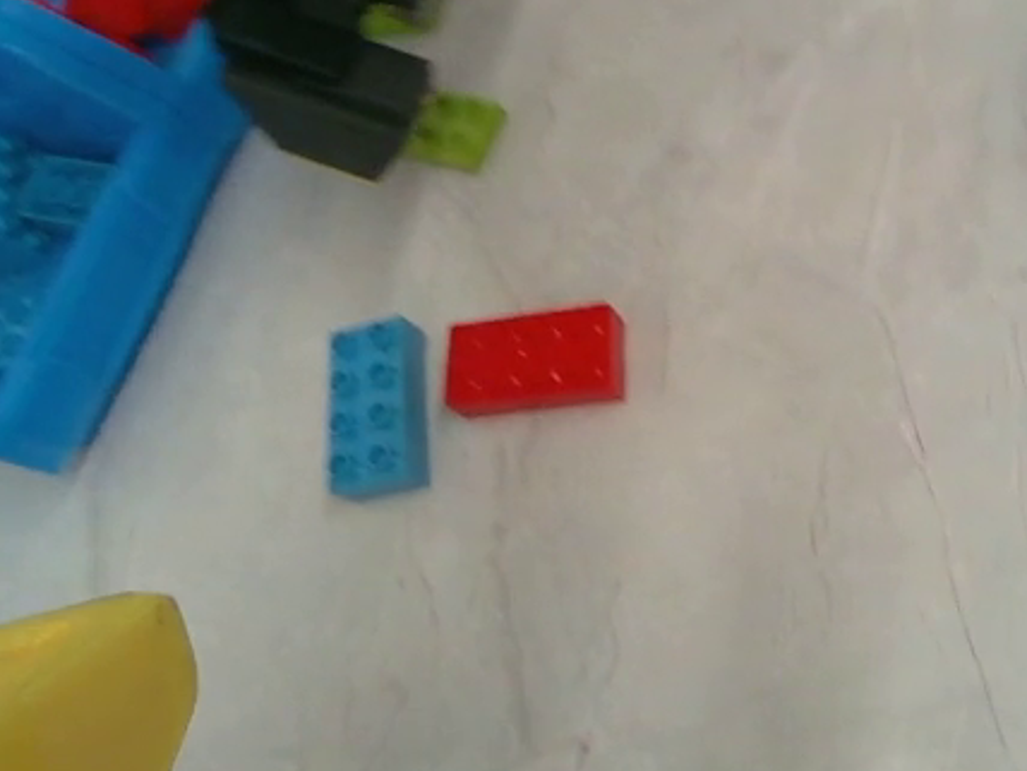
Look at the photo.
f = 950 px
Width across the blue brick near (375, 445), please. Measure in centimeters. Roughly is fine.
roughly 4 centimeters
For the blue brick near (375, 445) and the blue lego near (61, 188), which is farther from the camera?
the blue lego
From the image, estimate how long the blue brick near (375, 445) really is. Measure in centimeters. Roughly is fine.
roughly 6 centimeters
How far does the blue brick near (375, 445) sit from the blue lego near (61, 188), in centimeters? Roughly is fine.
roughly 23 centimeters
